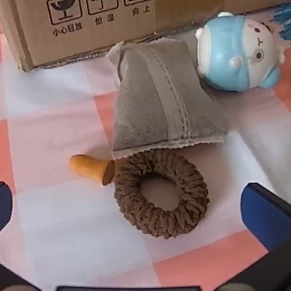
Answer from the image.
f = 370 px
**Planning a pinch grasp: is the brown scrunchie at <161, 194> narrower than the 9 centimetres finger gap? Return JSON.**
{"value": true}

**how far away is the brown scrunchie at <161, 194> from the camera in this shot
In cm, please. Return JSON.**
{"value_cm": 17}

